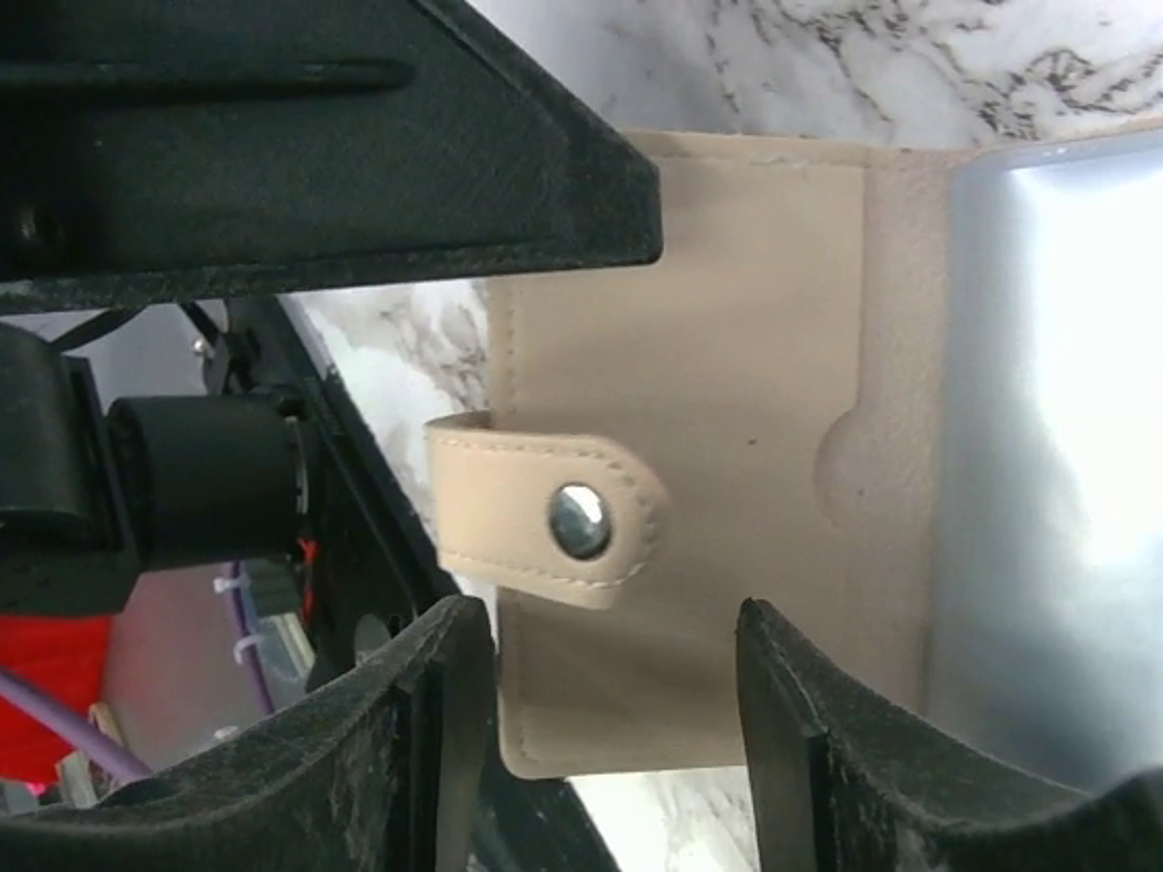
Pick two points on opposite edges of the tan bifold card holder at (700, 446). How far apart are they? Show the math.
True size ≈ 10.1 cm
Opposite edges: (655, 769), (717, 137)
Size in the image = √((717 - 655)² + (769 - 137)²) = 635 px
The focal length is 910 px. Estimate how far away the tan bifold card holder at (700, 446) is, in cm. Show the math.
Depth = focal length · true size / size in the image = 910 · 10.1 / 635 = 14.5 cm
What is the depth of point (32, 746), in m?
0.647
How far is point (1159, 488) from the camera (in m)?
0.117
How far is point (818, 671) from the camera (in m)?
0.108
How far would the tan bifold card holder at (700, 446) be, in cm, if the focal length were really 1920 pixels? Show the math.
Depth = focal length · true size / size in the image = 1920 · 10.1 / 635 = 30.5 cm
